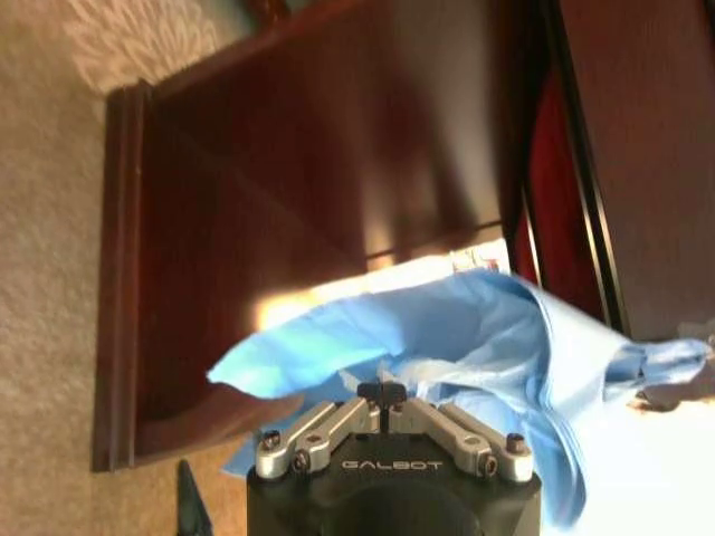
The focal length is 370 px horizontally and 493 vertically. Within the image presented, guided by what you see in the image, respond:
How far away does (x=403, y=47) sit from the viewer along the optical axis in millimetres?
556

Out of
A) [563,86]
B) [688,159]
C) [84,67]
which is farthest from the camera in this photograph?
[84,67]

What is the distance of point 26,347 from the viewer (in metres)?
0.445

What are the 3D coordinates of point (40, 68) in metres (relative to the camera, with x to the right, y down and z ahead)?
(-0.448, -0.214, 0.507)

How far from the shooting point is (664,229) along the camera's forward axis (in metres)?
0.358

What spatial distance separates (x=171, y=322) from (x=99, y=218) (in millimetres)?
160

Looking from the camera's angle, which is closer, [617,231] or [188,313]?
[617,231]

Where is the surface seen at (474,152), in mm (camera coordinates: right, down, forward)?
(266, -213, 860)

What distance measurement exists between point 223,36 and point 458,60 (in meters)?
0.635

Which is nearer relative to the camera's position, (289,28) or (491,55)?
(289,28)

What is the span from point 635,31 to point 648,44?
0.017m

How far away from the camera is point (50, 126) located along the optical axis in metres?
0.507

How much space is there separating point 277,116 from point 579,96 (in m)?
0.459

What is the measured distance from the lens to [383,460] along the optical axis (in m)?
0.142

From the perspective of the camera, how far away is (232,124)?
0.637 meters

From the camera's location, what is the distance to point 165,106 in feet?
1.916

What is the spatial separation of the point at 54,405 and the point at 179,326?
0.554 ft

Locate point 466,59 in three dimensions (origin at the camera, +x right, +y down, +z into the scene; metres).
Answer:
(0.173, -0.264, 0.600)

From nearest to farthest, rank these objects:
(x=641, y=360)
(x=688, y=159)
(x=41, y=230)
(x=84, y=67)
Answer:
(x=641, y=360) → (x=688, y=159) → (x=41, y=230) → (x=84, y=67)

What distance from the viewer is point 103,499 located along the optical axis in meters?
0.505

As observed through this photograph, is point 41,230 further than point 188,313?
No

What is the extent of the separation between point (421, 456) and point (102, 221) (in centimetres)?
59.9

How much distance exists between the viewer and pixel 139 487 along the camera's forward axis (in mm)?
553
